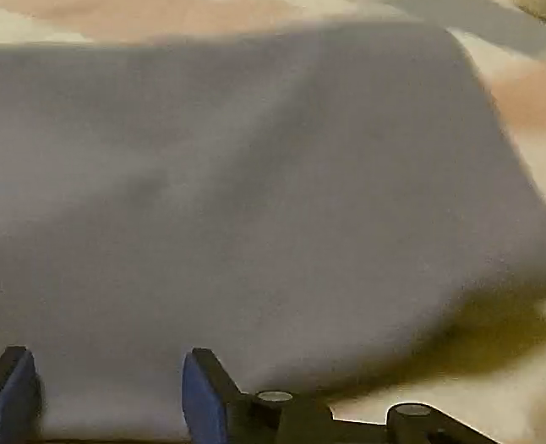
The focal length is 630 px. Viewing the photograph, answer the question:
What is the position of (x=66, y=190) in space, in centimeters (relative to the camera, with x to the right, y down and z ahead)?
(-5.6, -0.9, 16.6)

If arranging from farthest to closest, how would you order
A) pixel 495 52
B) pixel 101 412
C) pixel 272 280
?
pixel 495 52 → pixel 272 280 → pixel 101 412

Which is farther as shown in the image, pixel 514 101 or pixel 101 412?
pixel 514 101

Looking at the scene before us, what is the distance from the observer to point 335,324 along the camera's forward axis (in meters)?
0.150

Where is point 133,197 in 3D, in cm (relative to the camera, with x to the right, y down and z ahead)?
(-3.9, -0.7, 17.5)

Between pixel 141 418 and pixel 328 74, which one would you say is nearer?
pixel 141 418

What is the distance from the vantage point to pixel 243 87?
0.724 feet

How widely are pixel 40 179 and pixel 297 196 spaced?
74 mm

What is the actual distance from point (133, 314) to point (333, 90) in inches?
4.38

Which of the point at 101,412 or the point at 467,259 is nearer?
the point at 101,412

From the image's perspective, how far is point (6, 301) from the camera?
5.51 inches

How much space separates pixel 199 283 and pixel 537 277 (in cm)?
9.2

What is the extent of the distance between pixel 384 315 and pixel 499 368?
0.124 ft

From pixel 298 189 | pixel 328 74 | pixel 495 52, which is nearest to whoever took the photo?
pixel 298 189

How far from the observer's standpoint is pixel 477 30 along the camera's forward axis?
0.394 m

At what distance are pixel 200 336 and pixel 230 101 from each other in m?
0.100

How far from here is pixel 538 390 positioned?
15.5cm

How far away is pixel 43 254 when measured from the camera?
151mm

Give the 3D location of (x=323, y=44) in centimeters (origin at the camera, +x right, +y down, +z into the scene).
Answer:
(2.1, -6.6, 23.2)

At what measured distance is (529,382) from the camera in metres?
0.157

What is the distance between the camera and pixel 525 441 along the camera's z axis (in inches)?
5.78

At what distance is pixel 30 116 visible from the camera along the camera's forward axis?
20.6 centimetres

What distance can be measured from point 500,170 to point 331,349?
0.282ft
